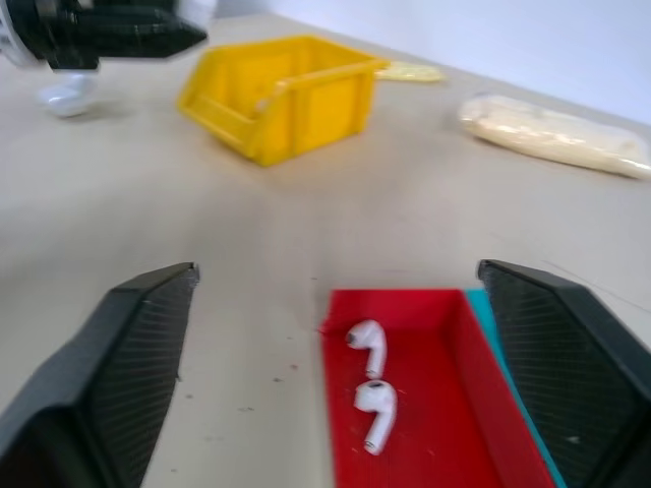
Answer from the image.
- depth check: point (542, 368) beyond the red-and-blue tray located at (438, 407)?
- no
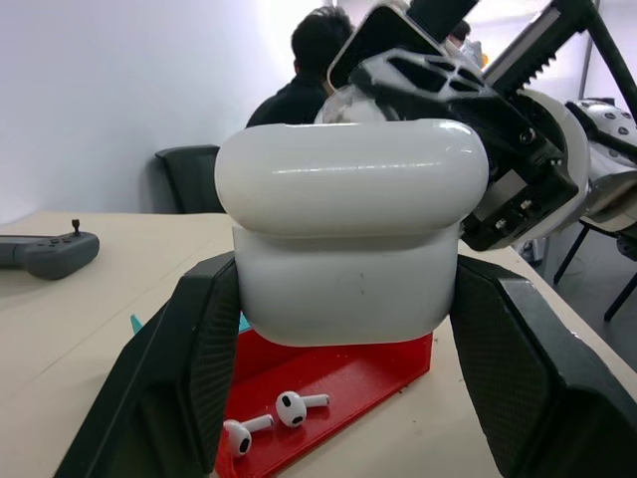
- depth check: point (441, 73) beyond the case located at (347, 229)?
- yes
